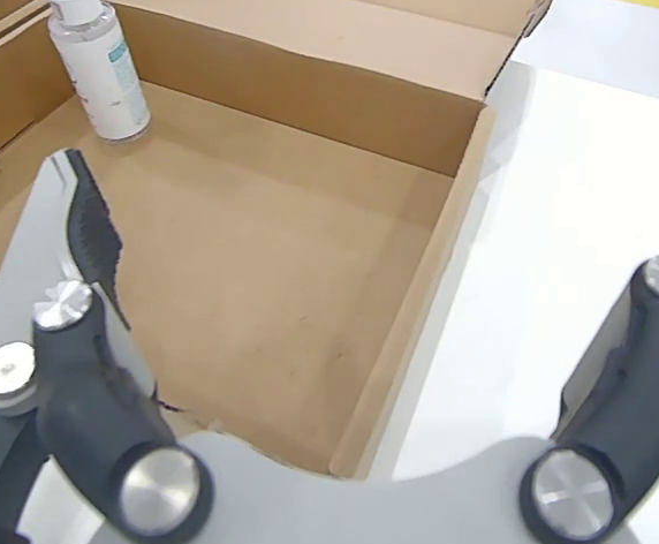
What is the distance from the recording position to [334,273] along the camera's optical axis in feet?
1.087

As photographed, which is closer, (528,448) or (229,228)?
(528,448)

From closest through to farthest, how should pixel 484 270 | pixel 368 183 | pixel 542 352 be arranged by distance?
pixel 542 352 < pixel 484 270 < pixel 368 183

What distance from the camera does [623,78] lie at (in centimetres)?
134.9

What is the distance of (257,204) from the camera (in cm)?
36.1

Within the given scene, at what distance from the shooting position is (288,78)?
14.20 inches

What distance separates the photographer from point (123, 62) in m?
0.348

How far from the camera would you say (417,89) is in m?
0.319

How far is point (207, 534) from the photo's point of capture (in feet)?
0.215

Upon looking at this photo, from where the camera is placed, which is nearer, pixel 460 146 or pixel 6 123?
pixel 460 146

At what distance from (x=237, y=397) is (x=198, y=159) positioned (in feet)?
0.551

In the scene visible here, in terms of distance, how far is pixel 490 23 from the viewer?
1.530ft

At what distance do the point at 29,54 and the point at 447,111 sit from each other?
0.970ft

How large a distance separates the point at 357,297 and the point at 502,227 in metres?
0.102

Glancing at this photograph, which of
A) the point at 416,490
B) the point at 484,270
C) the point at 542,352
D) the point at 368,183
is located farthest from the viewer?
the point at 368,183

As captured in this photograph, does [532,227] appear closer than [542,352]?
No

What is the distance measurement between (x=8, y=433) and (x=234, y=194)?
289 mm

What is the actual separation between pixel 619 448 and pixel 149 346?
276 millimetres

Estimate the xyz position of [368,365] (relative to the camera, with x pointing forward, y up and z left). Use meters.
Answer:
(0.300, -0.046, -0.018)

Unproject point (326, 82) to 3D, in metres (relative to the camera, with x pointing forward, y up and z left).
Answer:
(0.347, 0.121, 0.006)

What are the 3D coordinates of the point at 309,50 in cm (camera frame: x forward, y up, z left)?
(35.0, 14.5, 1.8)

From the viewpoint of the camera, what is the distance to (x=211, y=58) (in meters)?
0.383

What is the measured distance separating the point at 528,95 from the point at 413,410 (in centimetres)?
26.6
